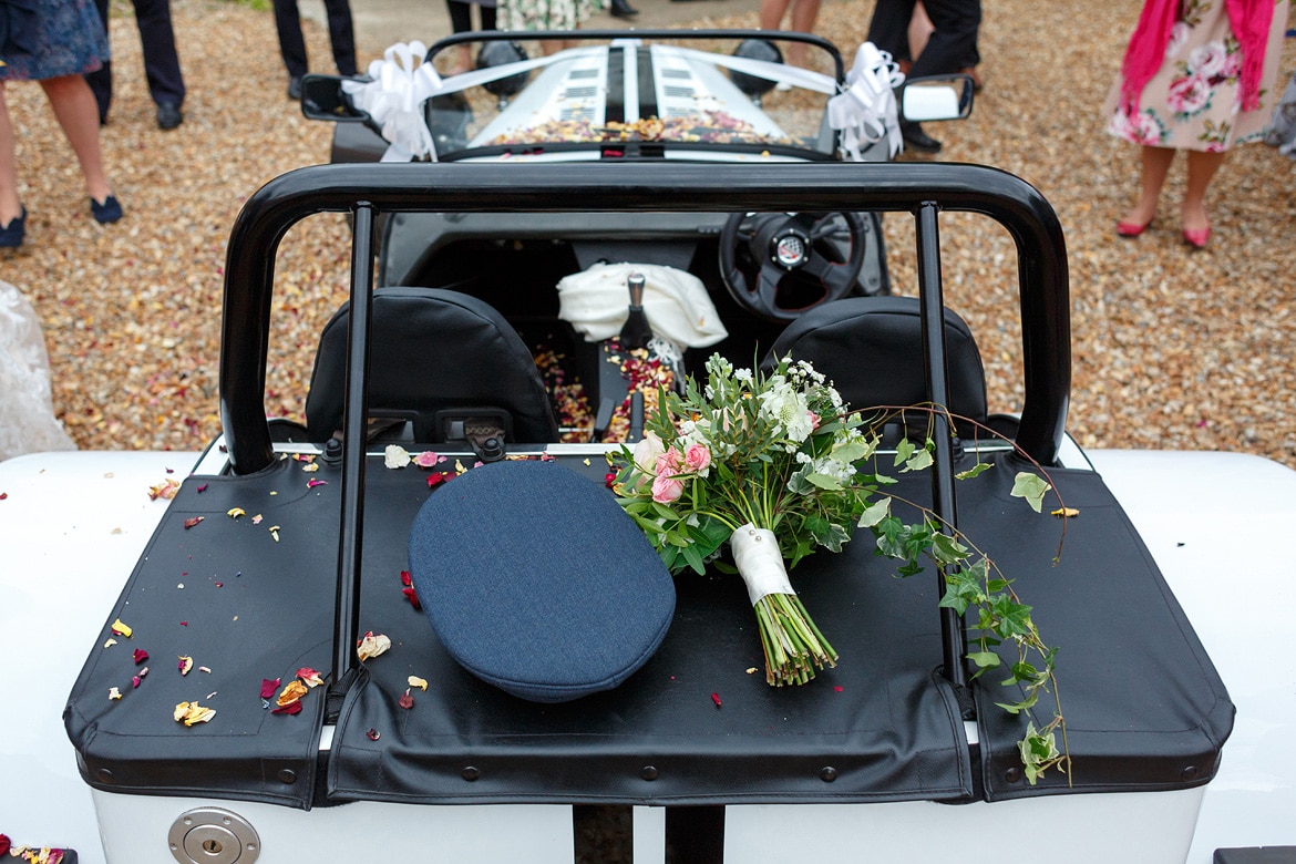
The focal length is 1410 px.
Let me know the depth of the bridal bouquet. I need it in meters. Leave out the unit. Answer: 1.51
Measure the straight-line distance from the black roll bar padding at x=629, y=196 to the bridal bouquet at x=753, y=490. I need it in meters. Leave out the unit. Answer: 0.34
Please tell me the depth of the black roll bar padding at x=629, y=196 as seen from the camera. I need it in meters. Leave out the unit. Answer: 1.47
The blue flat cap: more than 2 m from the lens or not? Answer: No.
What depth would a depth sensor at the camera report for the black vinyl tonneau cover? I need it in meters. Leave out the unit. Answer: 1.37
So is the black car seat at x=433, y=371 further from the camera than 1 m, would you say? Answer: Yes.
